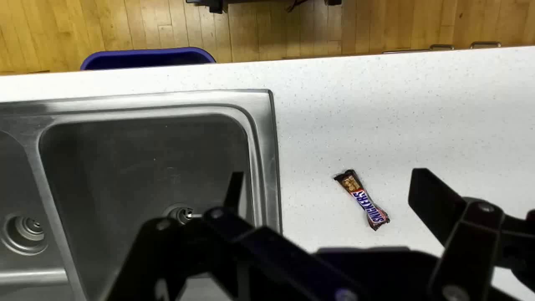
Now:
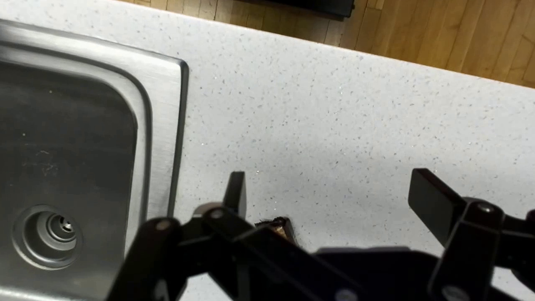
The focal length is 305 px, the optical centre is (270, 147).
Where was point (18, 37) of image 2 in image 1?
[170, 101]
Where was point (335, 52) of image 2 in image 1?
[361, 59]
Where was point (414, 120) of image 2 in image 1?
[421, 88]
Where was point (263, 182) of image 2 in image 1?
[332, 151]
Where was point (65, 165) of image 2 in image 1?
[185, 173]
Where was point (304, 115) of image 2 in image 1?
[350, 103]
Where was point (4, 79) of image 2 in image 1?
[134, 126]
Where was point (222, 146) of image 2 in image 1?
[302, 135]
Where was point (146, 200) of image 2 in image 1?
[262, 181]
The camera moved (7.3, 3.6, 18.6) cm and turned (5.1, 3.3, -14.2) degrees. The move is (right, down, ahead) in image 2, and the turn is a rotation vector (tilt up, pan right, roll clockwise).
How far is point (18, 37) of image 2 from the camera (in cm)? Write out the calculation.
Match in image 1: (170, 101)
Lens distortion: small
With the camera's turn undone = (170, 101) rotated by (-5.1, -3.3, 14.2) degrees = (163, 102)
Disparity in x = 163 − 18 = 145 px
Pixels from centre = 163 − 270 = -107 px
Depth = (focal length × move right − pixels from centre × move ahead) / disparity = (305 × 7.3 − (-107) × 18.6) / 145 = (2226.5 − (-1990.2)) / 145 = 4216.7 / 145 = 29.1 cm
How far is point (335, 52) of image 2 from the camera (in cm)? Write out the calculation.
Match in image 1: (361, 59)
Lens distortion: small
With the camera's turn undone = (361, 59) rotated by (-5.1, -3.3, 14.2) degrees = (356, 111)
Disparity in y = 111 − 52 = 59 px
Pixels from centre = 111 − 147 = -36 px
Depth = (focal length × move down − pixels from centre × move ahead) / disparity = (305 × 3.6 − (-36) × 18.6) / 59 = (1098 − (-669.6)) / 59 = 1767.6 / 59 = 30.0 cm
